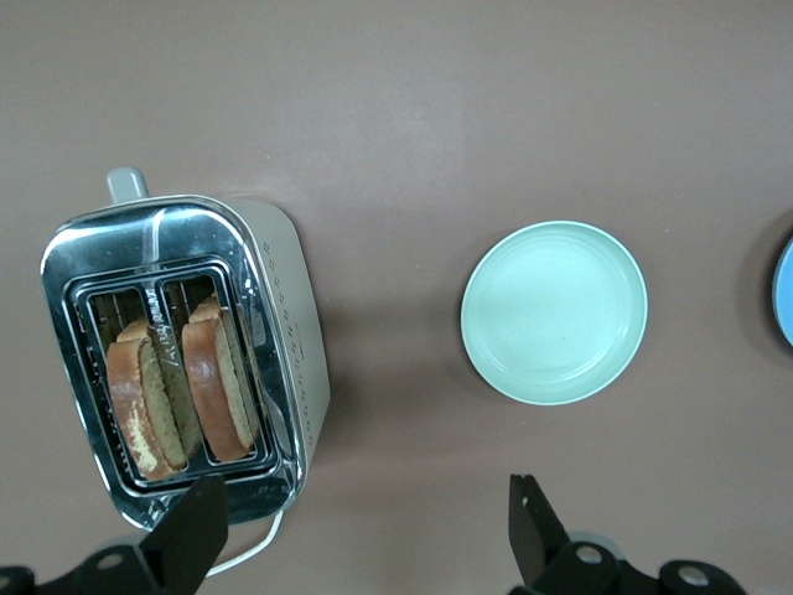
Question: Is the toaster located at (291, 360) at a distance of at most 40 cm from the gripper's fingertips, in a straight line?
[A] Yes
[B] No
Answer: A

Question: With the wrist camera held in place, toward which side should the slices located at (143, 397) be moved to centre it horizontally in the image?
[A] right
[B] left
Answer: A

Question: If the gripper travels 6.4 cm the way it's pointing, do its fingertips pass the point level with the slices located at (143, 397)?
[A] No
[B] Yes
Answer: A

